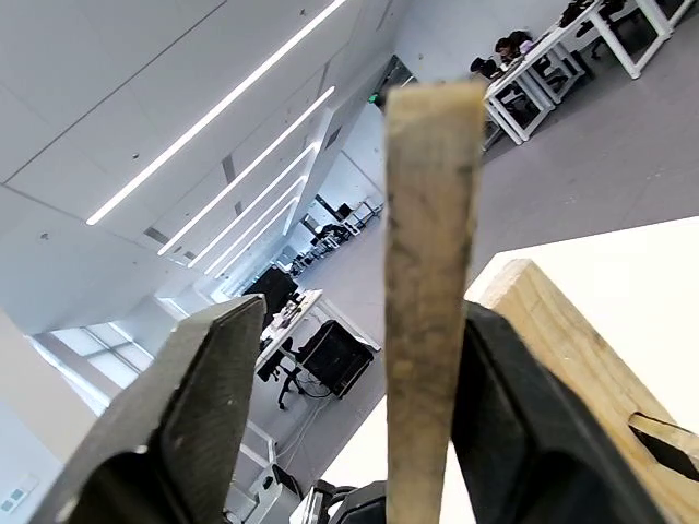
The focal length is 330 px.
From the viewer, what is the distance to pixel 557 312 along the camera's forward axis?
15.4 centimetres

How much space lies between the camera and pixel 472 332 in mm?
69

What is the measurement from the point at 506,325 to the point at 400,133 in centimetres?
4.5

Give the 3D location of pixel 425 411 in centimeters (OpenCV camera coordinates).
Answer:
(1.7, 2.8, 7.1)

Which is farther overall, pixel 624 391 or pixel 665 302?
pixel 665 302

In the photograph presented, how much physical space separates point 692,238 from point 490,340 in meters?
0.502

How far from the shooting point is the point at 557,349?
14.7cm

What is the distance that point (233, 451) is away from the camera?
76 mm

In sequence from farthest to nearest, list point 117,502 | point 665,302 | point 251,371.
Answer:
point 665,302 → point 251,371 → point 117,502

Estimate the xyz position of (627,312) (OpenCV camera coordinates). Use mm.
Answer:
(331, 36, 391)

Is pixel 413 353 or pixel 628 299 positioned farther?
pixel 628 299

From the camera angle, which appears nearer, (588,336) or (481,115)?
(481,115)

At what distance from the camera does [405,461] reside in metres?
0.079

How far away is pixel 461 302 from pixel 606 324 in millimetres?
448

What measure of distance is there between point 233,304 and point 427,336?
5.1 cm

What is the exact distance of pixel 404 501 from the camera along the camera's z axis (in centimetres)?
8.6

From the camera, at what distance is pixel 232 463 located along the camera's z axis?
7.5 centimetres

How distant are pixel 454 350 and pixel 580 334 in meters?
0.126

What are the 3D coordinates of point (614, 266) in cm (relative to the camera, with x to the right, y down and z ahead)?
(36.8, -2.2, 45.7)

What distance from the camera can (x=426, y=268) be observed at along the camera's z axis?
61 mm

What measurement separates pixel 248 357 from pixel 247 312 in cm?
1.2

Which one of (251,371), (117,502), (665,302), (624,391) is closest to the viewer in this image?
(117,502)

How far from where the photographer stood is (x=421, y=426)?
0.073 metres
